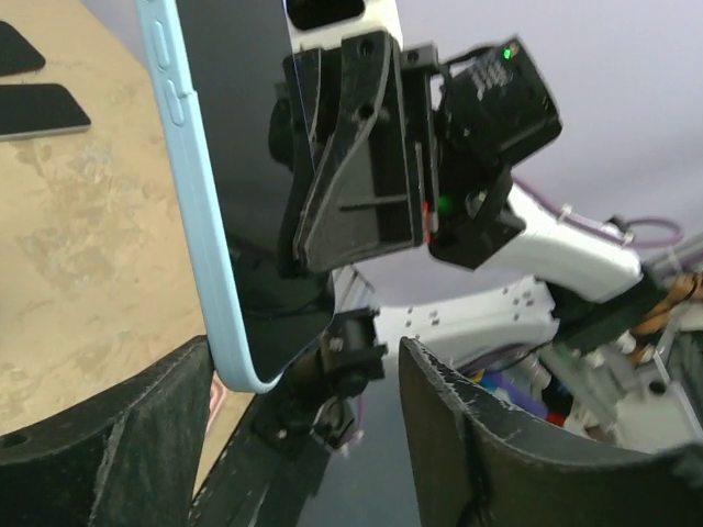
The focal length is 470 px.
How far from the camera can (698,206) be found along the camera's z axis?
2.179 ft

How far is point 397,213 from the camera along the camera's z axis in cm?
22.1

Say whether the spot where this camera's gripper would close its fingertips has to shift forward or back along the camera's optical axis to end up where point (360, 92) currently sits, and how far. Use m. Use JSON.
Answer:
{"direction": "forward", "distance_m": 0.058}

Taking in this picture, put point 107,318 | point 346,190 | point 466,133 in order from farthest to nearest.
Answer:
point 107,318, point 466,133, point 346,190

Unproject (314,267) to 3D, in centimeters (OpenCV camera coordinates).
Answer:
(-1.4, 0.1, 17.2)

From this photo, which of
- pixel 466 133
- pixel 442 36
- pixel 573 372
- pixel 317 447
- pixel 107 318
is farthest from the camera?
pixel 573 372

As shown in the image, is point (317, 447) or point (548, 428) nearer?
point (548, 428)

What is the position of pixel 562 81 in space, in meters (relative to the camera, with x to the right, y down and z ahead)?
(0.280, -0.241, 0.637)

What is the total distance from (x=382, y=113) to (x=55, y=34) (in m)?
0.65

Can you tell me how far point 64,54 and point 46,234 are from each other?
1.011 ft

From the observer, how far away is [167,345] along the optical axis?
0.51 meters

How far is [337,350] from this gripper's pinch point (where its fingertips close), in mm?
390

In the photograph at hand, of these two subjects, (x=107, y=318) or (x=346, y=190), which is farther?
(x=107, y=318)

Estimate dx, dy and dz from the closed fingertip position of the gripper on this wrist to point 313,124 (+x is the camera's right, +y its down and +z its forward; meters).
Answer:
(-0.003, -0.087, 0.061)

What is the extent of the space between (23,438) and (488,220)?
0.30 metres

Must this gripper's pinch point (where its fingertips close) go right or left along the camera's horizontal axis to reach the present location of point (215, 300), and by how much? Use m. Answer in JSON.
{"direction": "left", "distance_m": 0.023}

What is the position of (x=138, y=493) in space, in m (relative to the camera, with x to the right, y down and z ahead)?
(-0.038, 0.042, 0.083)

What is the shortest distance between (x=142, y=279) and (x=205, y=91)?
1.498ft

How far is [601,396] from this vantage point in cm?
137.1

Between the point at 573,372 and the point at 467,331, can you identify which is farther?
the point at 573,372

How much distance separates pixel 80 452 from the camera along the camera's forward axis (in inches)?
2.52

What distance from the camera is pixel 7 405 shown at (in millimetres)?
372

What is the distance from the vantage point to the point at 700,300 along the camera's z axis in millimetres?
1462

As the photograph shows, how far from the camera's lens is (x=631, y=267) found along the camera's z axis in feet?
1.47

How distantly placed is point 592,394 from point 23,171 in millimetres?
1442

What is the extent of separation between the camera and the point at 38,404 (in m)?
0.39
